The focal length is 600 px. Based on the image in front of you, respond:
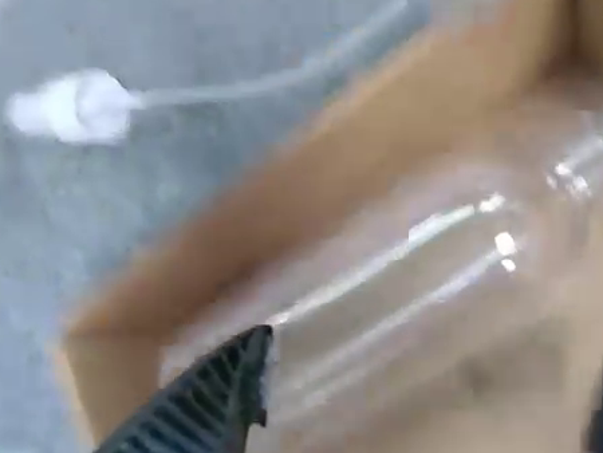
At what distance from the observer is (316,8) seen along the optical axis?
20.5 centimetres

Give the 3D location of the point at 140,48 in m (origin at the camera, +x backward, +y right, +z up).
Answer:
(-0.237, -0.061, 0.068)

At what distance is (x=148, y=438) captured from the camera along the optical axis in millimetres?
93

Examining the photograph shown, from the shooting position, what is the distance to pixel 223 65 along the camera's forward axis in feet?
0.72

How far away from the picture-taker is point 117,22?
24.2 cm

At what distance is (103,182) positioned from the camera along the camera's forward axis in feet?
0.81

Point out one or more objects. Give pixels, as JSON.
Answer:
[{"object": "cardboard box", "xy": [337, 152]}]

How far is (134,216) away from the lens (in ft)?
0.78

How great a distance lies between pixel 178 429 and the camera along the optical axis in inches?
3.79

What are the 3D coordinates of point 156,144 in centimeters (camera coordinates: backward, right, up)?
(-23.5, -5.5, 3.1)

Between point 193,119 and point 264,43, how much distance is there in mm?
39

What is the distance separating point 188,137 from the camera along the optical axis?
0.23 meters
